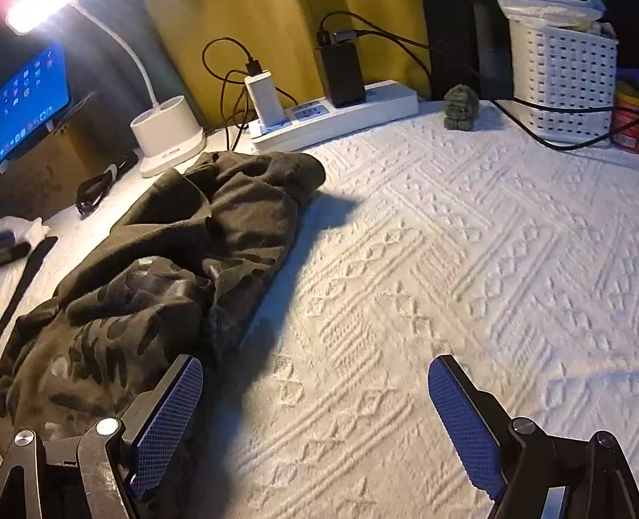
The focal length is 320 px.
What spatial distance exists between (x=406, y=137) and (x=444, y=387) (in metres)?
0.257

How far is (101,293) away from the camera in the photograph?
165mm

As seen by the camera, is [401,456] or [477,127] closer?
[401,456]

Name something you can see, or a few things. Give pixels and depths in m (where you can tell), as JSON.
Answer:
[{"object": "lit tablet", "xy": [27, 103]}, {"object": "white basket", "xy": [565, 82]}, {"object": "garment", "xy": [171, 271], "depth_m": 0.170}, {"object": "power strip", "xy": [334, 116], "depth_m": 0.309}, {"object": "small figurine", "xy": [461, 106], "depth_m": 0.262}]

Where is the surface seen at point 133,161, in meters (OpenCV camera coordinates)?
(-0.300, -0.162, 0.445)

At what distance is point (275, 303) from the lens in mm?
195

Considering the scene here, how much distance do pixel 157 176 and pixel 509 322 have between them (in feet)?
1.383

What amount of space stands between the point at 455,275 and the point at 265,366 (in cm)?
11.8

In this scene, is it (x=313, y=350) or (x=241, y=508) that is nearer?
(x=241, y=508)

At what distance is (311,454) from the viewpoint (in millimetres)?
129

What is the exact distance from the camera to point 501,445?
0.060 meters

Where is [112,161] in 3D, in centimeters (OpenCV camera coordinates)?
(-37.4, -18.2, 48.0)

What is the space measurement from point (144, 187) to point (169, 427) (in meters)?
0.384

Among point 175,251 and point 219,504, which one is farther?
point 175,251

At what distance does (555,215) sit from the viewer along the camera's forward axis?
0.180 metres

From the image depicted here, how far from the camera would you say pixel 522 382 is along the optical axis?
0.122m

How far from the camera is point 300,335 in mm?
175

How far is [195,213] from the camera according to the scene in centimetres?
21.4
